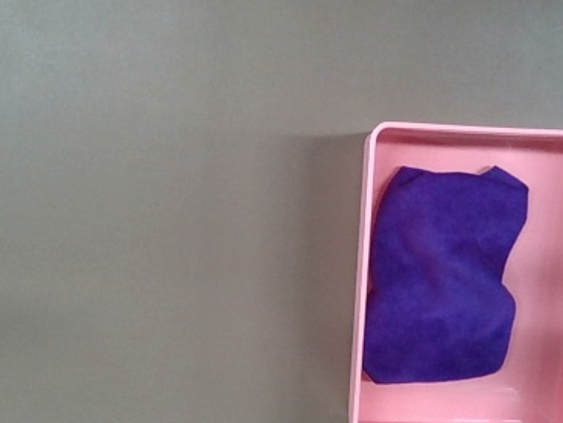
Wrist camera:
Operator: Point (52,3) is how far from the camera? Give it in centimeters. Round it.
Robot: 55 cm from the camera.
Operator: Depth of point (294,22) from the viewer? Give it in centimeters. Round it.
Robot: Approximately 55 cm.
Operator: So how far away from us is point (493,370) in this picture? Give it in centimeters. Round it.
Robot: I'd estimate 59 cm.
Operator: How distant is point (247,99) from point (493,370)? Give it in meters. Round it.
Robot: Somewhere around 0.36 m.
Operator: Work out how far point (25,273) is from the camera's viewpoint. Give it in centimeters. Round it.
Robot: 59 cm, roughly.
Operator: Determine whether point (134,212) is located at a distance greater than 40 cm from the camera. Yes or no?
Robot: yes
